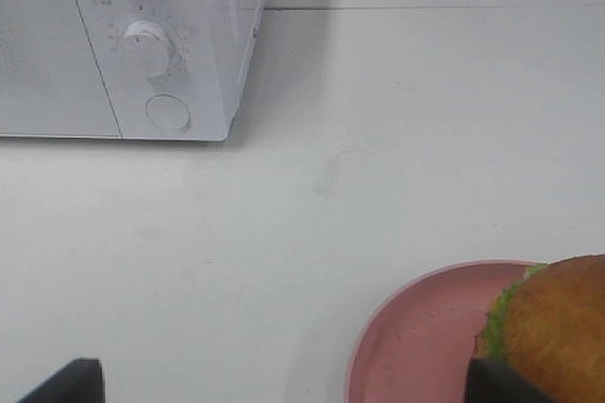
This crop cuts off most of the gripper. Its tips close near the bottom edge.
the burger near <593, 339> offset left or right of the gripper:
0.143 m to the right
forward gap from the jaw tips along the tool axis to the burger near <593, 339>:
0.145 m
